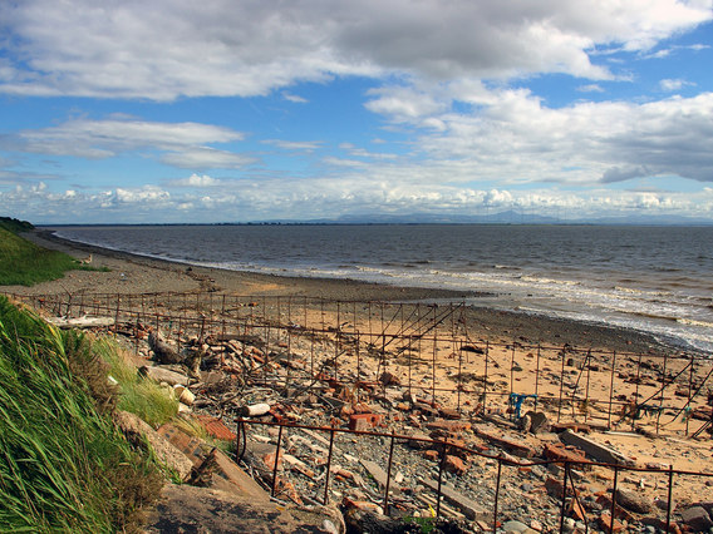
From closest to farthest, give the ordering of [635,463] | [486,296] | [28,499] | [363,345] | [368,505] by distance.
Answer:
[28,499] → [368,505] → [635,463] → [363,345] → [486,296]

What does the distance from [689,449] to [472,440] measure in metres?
4.44

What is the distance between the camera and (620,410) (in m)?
11.7

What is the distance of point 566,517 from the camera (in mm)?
6217

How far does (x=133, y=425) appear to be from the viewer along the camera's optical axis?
14.2ft

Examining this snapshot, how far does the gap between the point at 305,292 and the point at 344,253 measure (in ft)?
133

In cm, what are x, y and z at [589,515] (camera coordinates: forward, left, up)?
(628, -296, -317)

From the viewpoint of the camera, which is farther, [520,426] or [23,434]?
[520,426]

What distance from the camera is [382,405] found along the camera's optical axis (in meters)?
9.98

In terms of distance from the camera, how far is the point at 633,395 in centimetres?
1304

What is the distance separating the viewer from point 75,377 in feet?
14.0

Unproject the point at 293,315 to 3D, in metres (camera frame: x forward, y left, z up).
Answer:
(22.63, 2.89, -2.21)

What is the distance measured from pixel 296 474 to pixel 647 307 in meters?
27.7

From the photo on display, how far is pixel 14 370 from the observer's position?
13.3ft

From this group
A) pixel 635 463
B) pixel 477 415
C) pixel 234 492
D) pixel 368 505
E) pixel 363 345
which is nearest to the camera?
pixel 234 492

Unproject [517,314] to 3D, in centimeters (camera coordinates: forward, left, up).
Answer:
(2575, -840, -246)

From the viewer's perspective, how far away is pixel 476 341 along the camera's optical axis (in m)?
18.4

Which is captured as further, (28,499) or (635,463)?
(635,463)

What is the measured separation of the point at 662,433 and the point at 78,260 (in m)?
42.2

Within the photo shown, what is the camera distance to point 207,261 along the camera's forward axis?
185ft

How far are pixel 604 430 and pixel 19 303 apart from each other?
407 inches

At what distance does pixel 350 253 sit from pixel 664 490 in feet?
214

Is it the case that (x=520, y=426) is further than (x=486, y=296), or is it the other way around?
(x=486, y=296)
